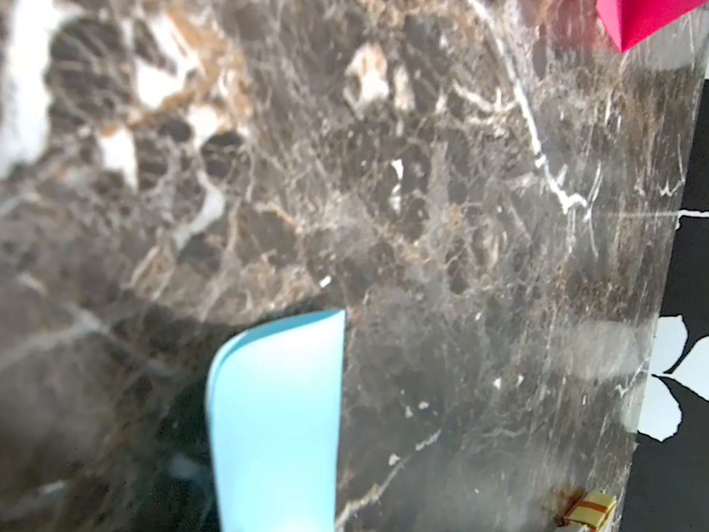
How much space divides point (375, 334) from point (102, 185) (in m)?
0.080

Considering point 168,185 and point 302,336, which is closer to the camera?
point 168,185

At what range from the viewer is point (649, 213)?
0.469 meters

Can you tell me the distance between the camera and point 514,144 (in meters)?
0.194

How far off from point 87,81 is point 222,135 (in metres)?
0.024

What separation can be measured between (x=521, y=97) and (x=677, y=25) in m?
0.321

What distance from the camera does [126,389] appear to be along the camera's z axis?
69 millimetres

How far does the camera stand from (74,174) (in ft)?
0.198

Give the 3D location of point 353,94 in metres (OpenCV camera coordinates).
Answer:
(-0.002, -0.032, 0.111)

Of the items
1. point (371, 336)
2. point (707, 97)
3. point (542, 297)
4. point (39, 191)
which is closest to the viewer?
point (39, 191)

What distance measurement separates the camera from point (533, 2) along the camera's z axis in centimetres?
19.2

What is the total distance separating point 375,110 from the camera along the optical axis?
4.66 inches

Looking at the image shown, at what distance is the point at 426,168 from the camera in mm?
141

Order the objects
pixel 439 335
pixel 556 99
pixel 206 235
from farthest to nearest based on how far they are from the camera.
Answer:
pixel 556 99
pixel 439 335
pixel 206 235

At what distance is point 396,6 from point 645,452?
0.727 meters

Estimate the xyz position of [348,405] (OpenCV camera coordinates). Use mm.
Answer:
(-2, 31, 122)

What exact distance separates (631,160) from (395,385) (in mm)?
298

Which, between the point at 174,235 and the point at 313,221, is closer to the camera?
the point at 174,235

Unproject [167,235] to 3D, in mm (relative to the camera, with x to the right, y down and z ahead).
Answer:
(-28, -4, 73)

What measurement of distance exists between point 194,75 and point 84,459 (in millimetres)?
55

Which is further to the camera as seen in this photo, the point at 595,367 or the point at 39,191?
the point at 595,367

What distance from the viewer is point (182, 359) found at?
77mm

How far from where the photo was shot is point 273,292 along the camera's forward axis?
0.311 feet
